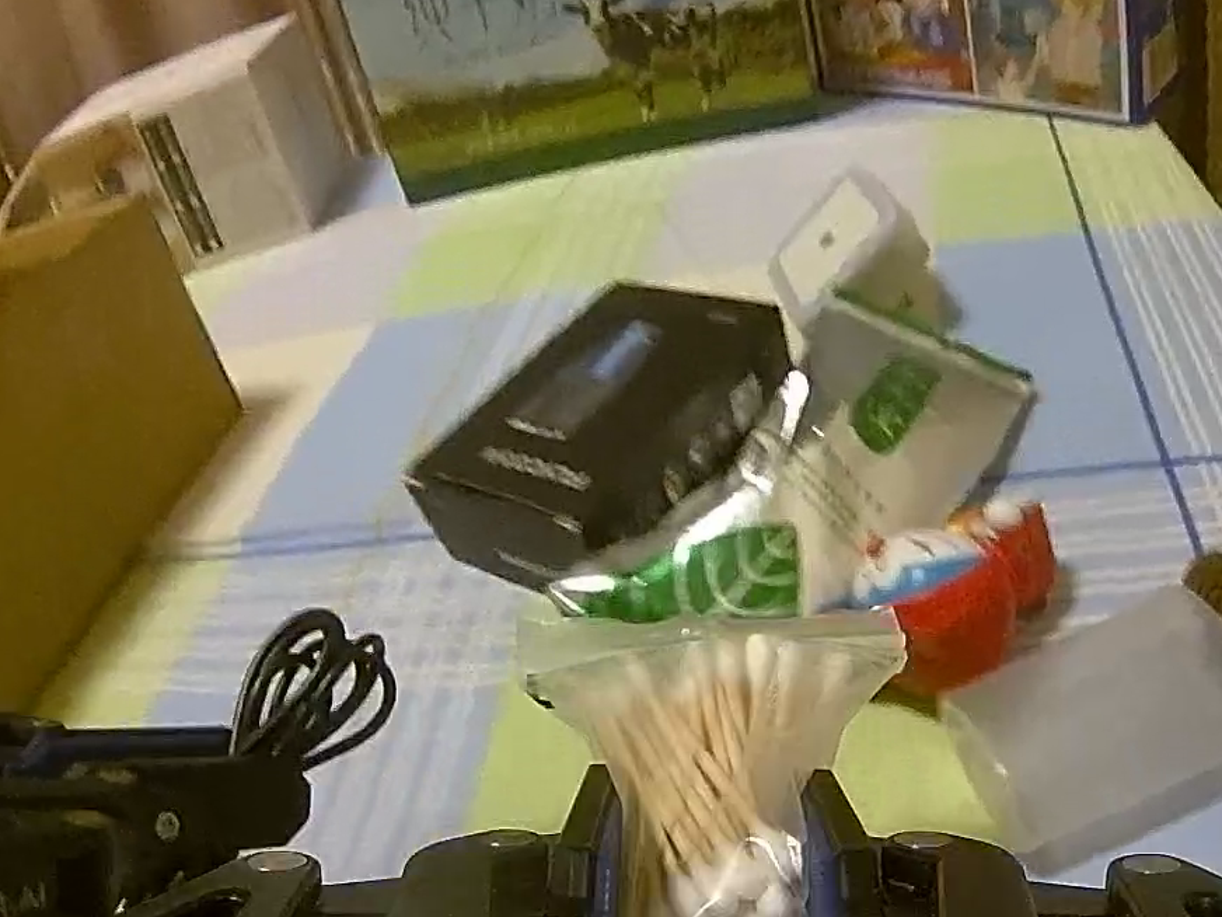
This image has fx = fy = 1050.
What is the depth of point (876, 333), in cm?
37.4
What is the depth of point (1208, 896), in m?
0.08
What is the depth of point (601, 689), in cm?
15.2
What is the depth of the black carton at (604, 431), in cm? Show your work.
Actual size ≈ 14.3 cm
Edge pixels: (459, 559), (753, 301)
Size in the image = √((753 - 459)² + (559 - 301)²) = 391 px
Depth = focal length × actual size / size in the image = 1050 × 14.3 / 391 = 38.4 cm
